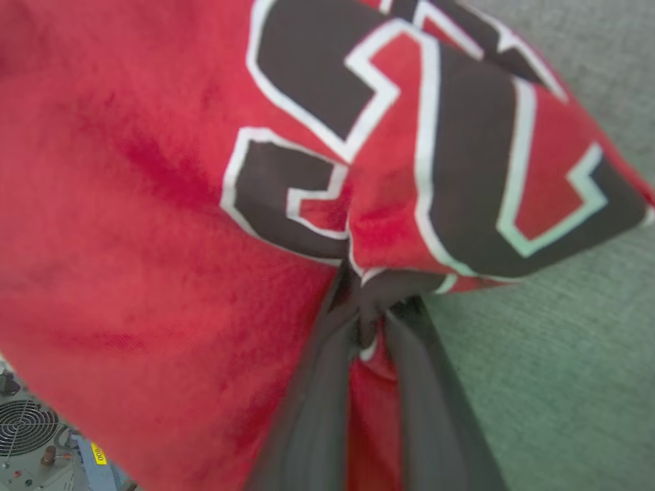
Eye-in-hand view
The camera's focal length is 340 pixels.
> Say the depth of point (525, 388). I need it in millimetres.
About 79 mm.
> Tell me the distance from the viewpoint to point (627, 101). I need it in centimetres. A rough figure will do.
I'd say 6 cm.
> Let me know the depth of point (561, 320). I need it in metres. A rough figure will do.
Maybe 0.07 m.
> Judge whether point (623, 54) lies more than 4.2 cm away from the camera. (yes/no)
Yes
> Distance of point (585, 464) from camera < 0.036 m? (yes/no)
No
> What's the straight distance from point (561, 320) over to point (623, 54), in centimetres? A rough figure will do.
Roughly 6 cm in a straight line.
